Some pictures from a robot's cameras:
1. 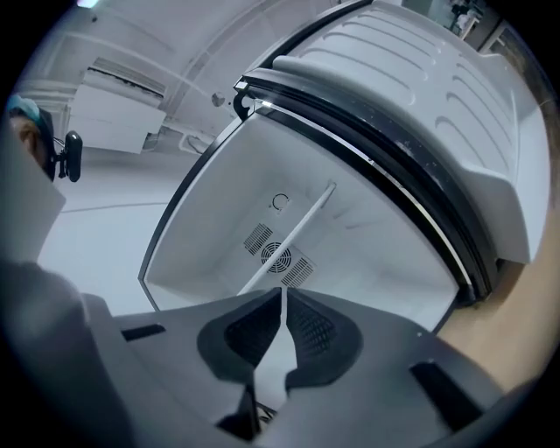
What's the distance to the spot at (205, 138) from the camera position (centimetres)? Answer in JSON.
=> {"estimate_cm": 142.6}
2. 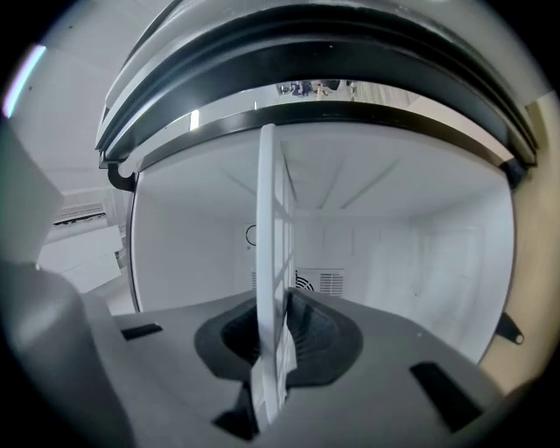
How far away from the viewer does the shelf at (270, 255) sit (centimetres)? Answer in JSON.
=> {"estimate_cm": 6.4}
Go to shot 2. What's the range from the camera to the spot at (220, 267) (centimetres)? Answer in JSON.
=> {"estimate_cm": 24.5}
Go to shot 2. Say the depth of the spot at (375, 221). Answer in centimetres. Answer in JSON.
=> {"estimate_cm": 23.3}
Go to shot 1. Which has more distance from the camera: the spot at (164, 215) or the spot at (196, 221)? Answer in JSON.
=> {"estimate": "spot at (196, 221)"}
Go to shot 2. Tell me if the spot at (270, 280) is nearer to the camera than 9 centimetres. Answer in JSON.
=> {"estimate": true}
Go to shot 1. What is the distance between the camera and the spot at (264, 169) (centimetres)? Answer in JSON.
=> {"estimate_cm": 27.2}
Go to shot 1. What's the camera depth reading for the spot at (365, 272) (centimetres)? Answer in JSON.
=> {"estimate_cm": 30.0}
